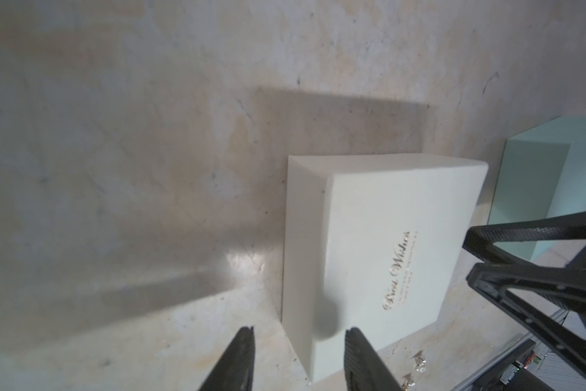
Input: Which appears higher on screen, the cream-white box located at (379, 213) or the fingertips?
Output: the cream-white box located at (379, 213)
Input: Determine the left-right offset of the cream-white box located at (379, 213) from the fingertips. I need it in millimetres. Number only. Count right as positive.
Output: 33
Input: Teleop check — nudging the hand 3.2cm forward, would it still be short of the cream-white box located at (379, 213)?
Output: no
